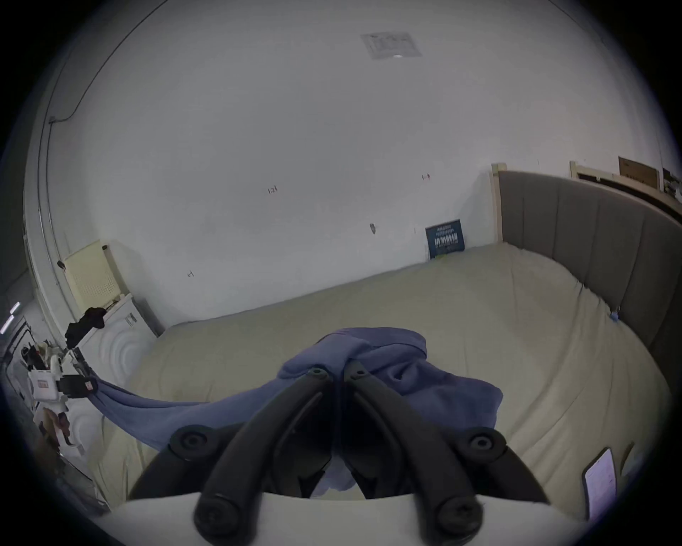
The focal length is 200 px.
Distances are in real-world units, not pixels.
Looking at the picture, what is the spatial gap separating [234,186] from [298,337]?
658mm

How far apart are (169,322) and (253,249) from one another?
965mm

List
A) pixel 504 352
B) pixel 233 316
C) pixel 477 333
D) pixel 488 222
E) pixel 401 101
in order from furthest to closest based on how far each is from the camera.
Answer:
pixel 233 316 > pixel 488 222 > pixel 401 101 > pixel 477 333 > pixel 504 352

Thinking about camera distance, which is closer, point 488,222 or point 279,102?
point 279,102

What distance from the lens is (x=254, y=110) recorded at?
0.588 meters

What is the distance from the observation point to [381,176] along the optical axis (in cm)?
71.4

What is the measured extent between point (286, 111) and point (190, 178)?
0.524 metres

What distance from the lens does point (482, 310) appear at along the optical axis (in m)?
0.438

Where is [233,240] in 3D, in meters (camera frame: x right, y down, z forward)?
(-0.486, -0.148, 0.823)

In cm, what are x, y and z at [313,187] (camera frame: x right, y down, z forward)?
(-10.9, -33.4, 73.5)

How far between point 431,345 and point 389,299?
9.66 inches

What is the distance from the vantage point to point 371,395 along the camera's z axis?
0.071 meters

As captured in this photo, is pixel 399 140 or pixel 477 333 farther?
pixel 399 140

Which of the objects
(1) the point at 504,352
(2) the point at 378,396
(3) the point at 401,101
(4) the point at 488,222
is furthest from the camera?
(4) the point at 488,222

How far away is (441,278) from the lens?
0.643 m

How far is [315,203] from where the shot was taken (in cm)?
76.1

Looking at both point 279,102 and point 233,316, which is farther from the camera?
point 233,316

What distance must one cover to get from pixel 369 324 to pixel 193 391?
624 millimetres

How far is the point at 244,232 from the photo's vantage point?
2.653 ft

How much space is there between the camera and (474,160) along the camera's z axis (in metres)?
0.655

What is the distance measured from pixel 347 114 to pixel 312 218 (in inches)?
17.44

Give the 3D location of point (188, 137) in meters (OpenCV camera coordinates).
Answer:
(-0.702, -0.623, 0.607)

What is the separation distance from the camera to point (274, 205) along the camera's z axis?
76.3 centimetres
